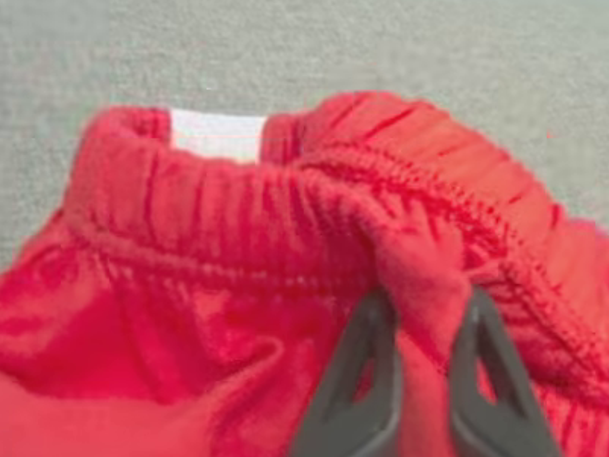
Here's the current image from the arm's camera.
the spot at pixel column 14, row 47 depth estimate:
22.6 centimetres
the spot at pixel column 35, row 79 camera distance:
21.8 centimetres
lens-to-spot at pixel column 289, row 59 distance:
25.5 centimetres
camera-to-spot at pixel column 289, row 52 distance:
26.0 centimetres
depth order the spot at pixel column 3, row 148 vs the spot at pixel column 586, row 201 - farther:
the spot at pixel column 586, row 201
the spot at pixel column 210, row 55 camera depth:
24.6 centimetres
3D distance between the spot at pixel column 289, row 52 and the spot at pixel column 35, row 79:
8.3 centimetres
